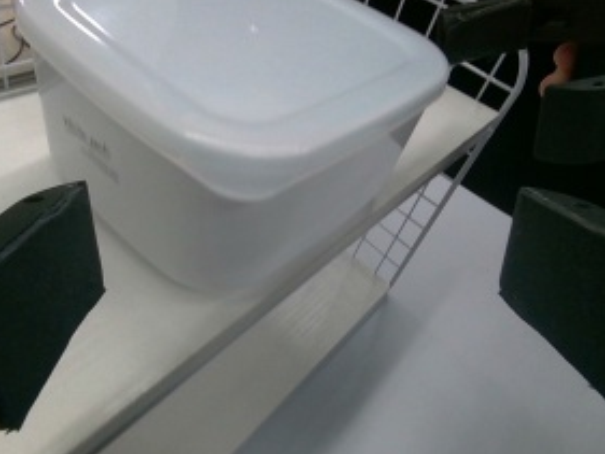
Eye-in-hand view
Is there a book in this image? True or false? False
Is a white lidded plastic container visible? True or false? True
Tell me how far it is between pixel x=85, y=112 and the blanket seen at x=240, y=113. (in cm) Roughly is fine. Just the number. No blanket visible
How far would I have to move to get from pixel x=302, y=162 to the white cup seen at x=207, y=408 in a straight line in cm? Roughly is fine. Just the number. No white cup in this image
